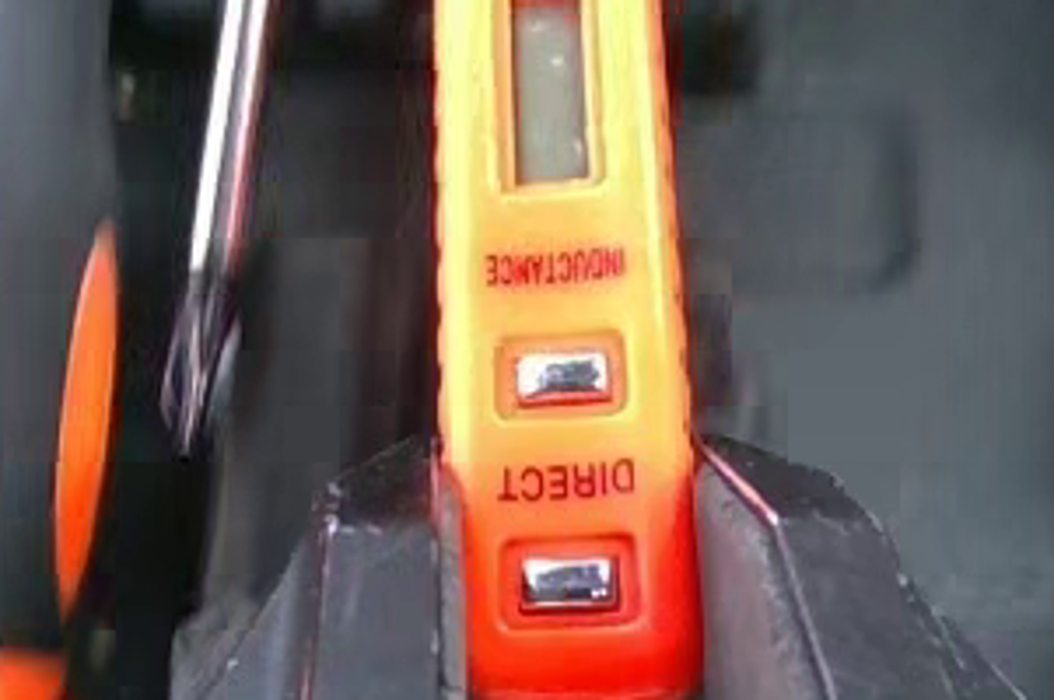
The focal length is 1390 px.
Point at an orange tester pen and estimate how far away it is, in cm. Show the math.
Location: (544, 162)
Endpoints: (440, 147), (668, 138)
Span in the image = √((668 − 440)² + (147 − 138)²) = 228 px
Real span ≈ 1.7 cm
Distance = focal length × real span ÷ span in the image = 1390 × 1.7 ÷ 228 = 10.4 cm
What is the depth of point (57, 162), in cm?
11.2
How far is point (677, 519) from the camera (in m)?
0.093
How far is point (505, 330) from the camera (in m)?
0.097
